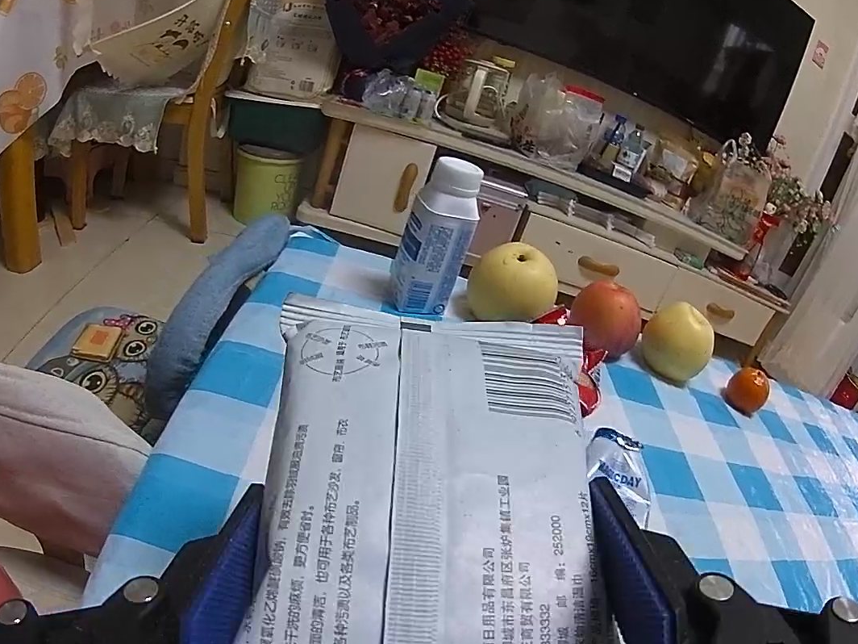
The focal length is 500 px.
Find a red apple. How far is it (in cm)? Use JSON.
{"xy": [608, 319], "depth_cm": 44.6}
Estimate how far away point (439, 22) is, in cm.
119.3
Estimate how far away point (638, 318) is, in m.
0.454
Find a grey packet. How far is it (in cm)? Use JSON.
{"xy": [421, 518], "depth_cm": 9.8}
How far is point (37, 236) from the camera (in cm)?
97.1
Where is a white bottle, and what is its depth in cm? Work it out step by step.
Location: (437, 237)
Edge pixels: (404, 227), (468, 249)
Size in pixels = √((468 - 404)² + (249 - 227)²) = 68 px
True size ≈ 5.7 cm
Distance from the camera = focal length · true size / size in pixels = 500 · 5.7 / 68 = 41.9 cm
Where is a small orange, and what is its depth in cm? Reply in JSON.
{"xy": [747, 387], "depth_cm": 46.9}
